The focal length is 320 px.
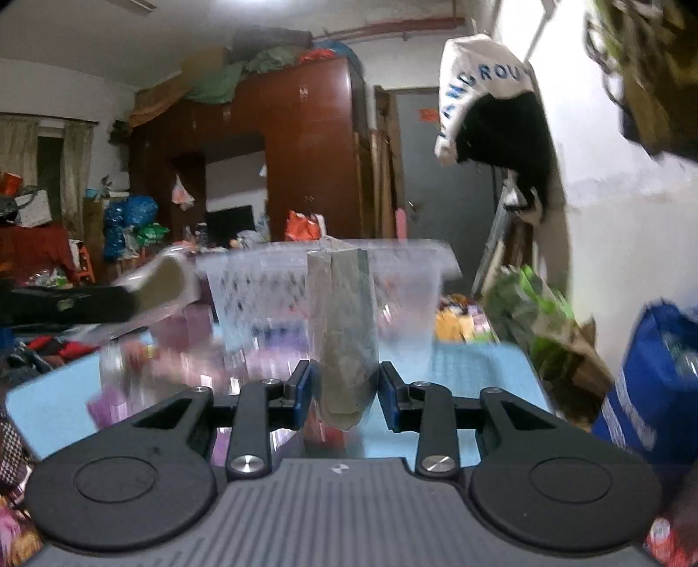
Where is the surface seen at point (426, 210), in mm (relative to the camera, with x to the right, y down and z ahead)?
(669, -680, 2607)

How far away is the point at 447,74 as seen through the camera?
1.042 m

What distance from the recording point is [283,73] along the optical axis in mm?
2319

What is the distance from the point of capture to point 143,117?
109.33 inches

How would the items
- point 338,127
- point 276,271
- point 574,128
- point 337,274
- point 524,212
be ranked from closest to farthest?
point 337,274, point 276,271, point 574,128, point 524,212, point 338,127

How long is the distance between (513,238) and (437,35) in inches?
91.95

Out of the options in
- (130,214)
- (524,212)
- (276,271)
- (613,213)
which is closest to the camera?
(276,271)

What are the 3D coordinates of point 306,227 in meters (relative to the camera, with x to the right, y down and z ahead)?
(-0.314, -0.502, 2.494)

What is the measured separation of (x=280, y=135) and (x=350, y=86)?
70.9 cm

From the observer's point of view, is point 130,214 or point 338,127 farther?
point 130,214

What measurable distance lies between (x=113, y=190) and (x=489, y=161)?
3.836m

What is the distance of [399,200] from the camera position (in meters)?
2.710

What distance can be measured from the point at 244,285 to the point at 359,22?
3397 mm

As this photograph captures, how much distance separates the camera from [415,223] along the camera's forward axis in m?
2.657

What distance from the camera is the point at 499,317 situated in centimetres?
94.3

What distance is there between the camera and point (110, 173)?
115.84 inches

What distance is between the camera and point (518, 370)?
0.318 metres

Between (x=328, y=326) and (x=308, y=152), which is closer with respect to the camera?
(x=328, y=326)

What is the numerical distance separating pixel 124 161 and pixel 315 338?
14.175 feet

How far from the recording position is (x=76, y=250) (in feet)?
8.497

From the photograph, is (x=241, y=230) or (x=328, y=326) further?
(x=241, y=230)

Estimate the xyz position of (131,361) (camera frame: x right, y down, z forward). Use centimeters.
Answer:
(-19.8, 6.4, 24.8)

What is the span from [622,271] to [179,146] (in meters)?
3.513
